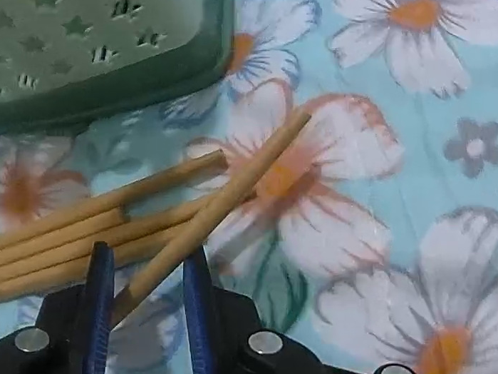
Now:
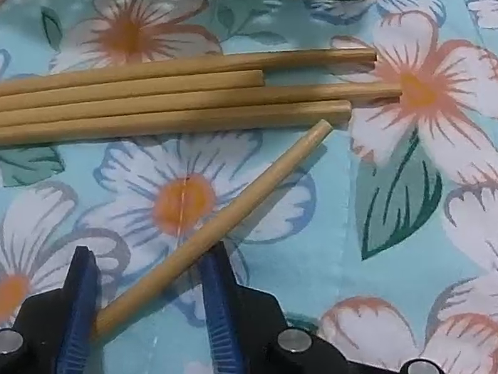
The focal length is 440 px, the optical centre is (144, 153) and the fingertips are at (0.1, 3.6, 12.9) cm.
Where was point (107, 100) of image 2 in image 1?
[10, 263]
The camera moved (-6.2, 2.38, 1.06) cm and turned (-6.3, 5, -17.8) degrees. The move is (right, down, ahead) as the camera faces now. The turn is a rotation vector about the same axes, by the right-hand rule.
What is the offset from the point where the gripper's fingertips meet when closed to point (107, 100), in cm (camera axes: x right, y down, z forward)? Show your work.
Same point in image 1: (10, 263)
Lens distortion: small
With the camera's turn undone = (10, 263) rotated by (6.3, -5, 17.8) degrees = (-51, 164)
Parallax in x = -51 - 107 = -158 px
Pixels from centre = -51 - 144 = -195 px
Depth = (focal length * move right - pixels from centre * move ahead) / parallax = (440 * (-6.2) - (-195) * 1.06) / (-158) = (-2728 - (-206.7)) / (-158) = -2521.3 / (-158) = 16.0 cm
Right of the camera = (x - centre x) * depth / focal length = (107 - 144) * 16.0 / 440 = -1.3 cm
Down from the camera = (y - centre y) * depth / focal length = (100 - 153) * 16.0 / 440 = -1.9 cm
Offset = (right, down, depth) - fingertips = (-1.3, -1.9, 16.0) - (0.1, 3.6, 12.9) = (-1.4, -5.5, 3.1) cm
If I closed now, would that point be between the fingertips? no
